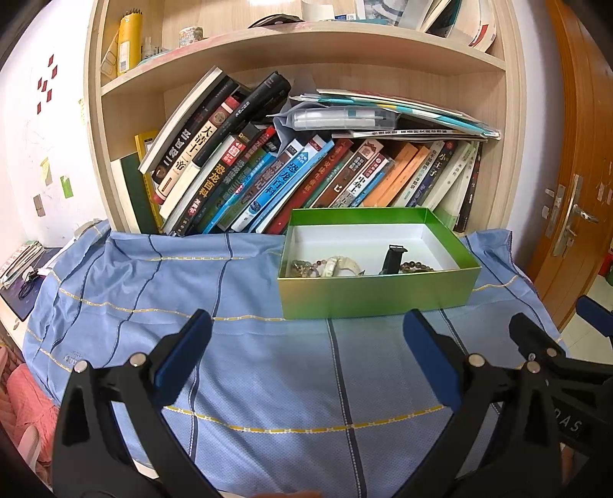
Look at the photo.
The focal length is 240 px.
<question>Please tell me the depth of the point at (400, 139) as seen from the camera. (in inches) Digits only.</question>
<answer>13</answer>
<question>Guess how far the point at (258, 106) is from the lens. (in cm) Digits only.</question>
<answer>34</answer>
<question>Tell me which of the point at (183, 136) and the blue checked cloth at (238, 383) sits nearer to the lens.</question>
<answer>blue checked cloth at (238, 383)</answer>
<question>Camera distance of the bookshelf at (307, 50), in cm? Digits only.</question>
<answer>34</answer>
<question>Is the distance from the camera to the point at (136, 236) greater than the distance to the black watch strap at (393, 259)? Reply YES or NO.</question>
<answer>YES.</answer>
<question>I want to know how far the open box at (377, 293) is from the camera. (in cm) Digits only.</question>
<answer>28</answer>
